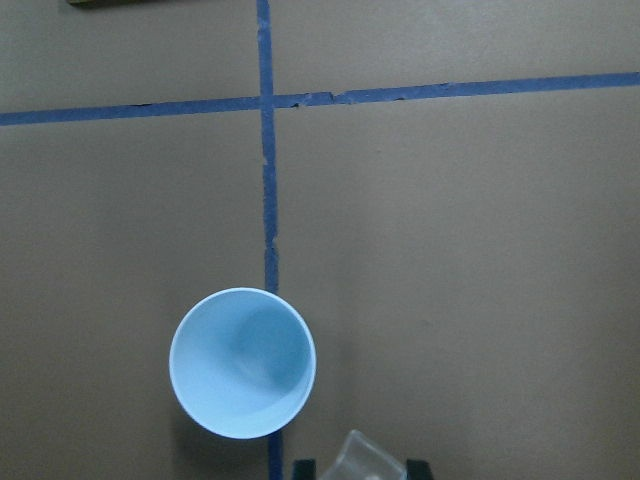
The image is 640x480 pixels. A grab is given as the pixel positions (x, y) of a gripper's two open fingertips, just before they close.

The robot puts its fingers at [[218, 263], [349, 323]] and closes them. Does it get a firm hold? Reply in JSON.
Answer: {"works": false, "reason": "slips"}

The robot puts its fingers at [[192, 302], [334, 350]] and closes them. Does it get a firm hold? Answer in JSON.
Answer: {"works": true}

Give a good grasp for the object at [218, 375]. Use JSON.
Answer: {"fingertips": [[248, 274], [305, 417]]}

